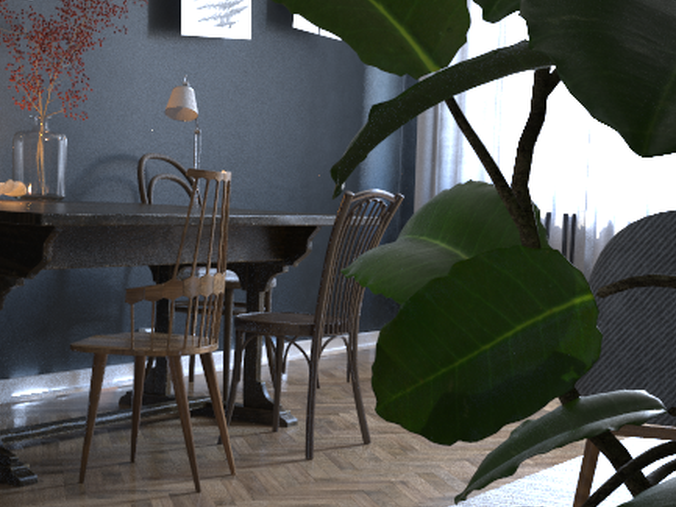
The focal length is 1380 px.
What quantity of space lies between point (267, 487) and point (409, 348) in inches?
121

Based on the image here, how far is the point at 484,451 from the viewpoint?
4.38 metres

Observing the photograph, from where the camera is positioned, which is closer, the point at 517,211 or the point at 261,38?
the point at 517,211

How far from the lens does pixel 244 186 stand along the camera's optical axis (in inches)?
243

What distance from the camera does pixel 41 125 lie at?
476 cm

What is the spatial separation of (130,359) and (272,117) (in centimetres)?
137

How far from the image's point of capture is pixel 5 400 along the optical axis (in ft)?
16.4

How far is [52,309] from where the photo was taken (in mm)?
5227

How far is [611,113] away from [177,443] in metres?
4.04

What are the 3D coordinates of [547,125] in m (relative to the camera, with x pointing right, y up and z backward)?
(1.02, 0.62, -6.69)

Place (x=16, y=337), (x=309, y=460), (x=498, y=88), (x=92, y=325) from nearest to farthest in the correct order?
(x=309, y=460)
(x=16, y=337)
(x=92, y=325)
(x=498, y=88)

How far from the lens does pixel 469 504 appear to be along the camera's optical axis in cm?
362

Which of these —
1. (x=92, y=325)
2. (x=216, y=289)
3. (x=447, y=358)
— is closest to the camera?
(x=447, y=358)

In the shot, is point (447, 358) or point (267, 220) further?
point (267, 220)

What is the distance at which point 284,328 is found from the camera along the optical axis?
4.22 meters

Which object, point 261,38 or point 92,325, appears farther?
point 261,38

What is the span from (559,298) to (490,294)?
37 millimetres

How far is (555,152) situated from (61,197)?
9.18 ft

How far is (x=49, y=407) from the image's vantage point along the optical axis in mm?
4935

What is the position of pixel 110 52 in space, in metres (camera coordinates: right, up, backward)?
(-0.87, 0.77, -5.40)

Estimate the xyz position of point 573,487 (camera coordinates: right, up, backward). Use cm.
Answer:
(67, -66, -387)

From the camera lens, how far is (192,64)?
5.83 m

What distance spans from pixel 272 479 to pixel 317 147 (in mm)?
3011
